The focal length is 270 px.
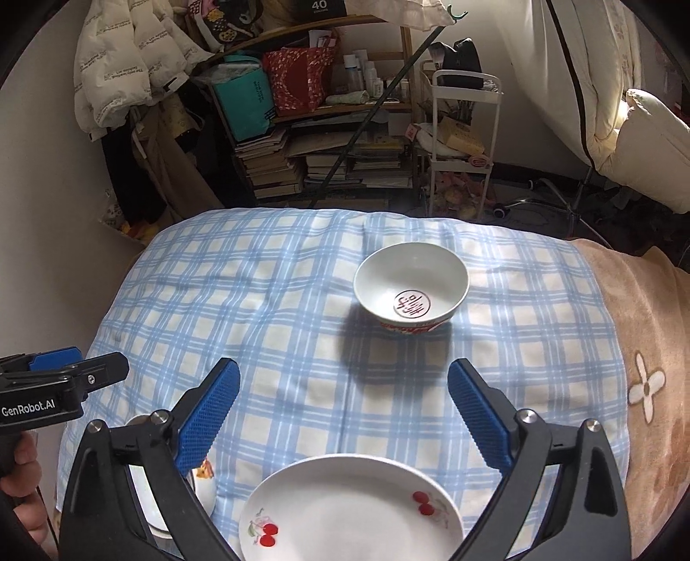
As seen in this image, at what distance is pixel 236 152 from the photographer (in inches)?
34.22

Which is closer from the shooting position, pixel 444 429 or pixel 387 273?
pixel 444 429

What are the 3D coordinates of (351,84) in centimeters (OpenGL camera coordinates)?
(2.6, 69.9, -73.0)

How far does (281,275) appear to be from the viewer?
0.342 meters

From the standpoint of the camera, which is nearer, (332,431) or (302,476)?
(302,476)

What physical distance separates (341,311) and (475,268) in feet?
0.574

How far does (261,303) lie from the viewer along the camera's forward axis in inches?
12.61

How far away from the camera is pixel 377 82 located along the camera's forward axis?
2.359ft

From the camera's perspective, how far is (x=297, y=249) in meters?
0.370

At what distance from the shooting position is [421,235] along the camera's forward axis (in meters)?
0.350

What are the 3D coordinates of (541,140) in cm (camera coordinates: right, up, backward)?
(93.0, 68.8, -84.9)

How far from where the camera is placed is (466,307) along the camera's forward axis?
0.276 metres

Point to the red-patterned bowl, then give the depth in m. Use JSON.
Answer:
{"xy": [411, 291], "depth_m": 0.297}

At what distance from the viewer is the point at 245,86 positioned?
0.632 meters

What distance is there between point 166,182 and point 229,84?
1.550 feet

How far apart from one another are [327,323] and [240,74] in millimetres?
835

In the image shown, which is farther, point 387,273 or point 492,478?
point 387,273

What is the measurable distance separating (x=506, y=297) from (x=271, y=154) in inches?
36.17
